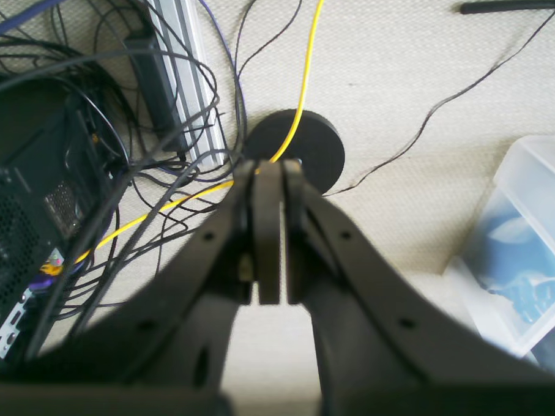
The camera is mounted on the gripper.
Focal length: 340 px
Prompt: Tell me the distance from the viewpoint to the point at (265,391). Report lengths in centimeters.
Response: 133.9

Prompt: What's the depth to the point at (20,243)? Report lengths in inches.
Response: 15.4

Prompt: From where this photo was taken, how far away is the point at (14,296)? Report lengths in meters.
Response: 0.386

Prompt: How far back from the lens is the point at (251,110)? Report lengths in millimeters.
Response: 599

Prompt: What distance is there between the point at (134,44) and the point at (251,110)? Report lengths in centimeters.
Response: 21.0

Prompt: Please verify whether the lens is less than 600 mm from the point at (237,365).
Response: No.

